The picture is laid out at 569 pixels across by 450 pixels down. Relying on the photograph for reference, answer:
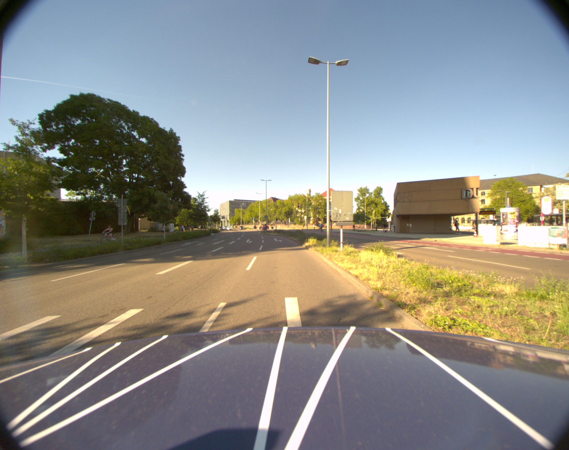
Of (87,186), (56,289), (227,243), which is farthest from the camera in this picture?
(87,186)

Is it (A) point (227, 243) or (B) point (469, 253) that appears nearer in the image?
(B) point (469, 253)

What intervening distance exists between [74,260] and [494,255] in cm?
2168

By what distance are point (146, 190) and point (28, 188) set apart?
18144 millimetres

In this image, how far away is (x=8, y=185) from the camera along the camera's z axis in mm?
7939

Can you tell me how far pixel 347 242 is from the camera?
19.3m

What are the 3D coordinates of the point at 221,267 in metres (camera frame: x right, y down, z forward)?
(-2.64, 1.67, 8.25)

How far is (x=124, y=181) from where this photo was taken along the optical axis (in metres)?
24.1

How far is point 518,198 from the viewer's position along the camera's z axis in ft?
250

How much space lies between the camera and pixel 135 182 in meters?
28.9

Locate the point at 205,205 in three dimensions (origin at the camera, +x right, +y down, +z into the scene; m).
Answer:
(-12.76, -3.43, 31.89)

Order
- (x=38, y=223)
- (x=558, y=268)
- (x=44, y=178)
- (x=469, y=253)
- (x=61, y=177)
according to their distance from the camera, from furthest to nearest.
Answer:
(x=38, y=223)
(x=469, y=253)
(x=61, y=177)
(x=44, y=178)
(x=558, y=268)

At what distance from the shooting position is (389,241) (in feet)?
63.1

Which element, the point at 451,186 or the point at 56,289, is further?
the point at 451,186

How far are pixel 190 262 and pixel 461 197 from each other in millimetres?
32598

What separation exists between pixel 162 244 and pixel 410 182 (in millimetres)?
31956

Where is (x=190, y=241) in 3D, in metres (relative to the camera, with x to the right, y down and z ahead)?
(-11.49, 1.70, 24.07)

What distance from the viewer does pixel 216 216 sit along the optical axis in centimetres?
5005

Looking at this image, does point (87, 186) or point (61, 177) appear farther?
point (87, 186)

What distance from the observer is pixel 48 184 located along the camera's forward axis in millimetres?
9054

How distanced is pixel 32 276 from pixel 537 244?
2528cm

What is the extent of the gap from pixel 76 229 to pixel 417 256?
41340mm

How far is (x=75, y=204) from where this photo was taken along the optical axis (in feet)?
101
